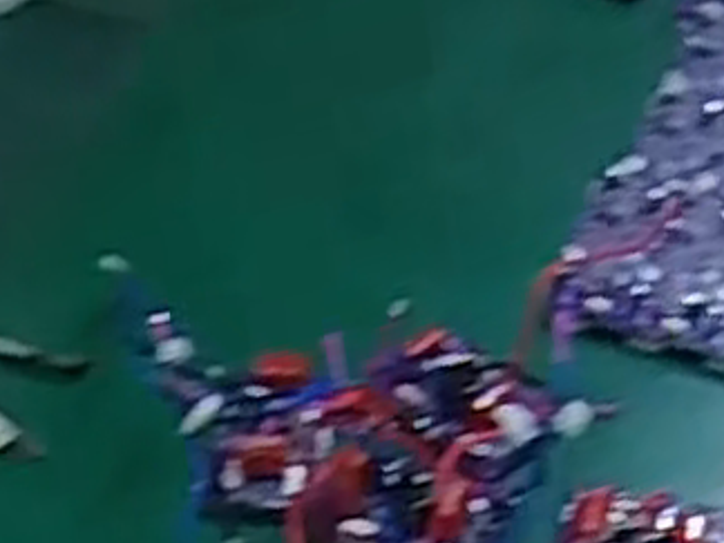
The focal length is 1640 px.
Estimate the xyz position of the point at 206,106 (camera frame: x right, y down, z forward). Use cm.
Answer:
(-13.1, -14.0, 139.8)

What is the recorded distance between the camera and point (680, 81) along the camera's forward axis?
1112mm

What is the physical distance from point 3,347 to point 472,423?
29.2 centimetres

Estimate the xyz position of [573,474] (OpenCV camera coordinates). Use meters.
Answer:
(0.116, 0.112, 0.892)

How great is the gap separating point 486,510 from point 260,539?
4.83 inches

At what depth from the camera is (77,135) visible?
1254 millimetres

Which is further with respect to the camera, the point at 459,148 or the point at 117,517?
the point at 459,148

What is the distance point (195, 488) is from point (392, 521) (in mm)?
109

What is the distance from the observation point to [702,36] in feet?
3.818

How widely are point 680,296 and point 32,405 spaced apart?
0.389 meters

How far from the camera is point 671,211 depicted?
1.014 m

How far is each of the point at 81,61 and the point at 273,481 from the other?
46.8 centimetres

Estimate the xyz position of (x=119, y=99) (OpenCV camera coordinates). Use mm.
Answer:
(-185, -131, 1263)

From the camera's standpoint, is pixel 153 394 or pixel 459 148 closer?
pixel 153 394

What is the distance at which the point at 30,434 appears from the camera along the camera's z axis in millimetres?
941

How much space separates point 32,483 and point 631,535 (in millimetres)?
331

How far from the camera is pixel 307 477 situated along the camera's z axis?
905mm

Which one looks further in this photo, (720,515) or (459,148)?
(459,148)

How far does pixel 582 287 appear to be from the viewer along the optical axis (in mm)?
984

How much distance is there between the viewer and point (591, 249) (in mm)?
998

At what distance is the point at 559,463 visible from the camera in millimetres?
887
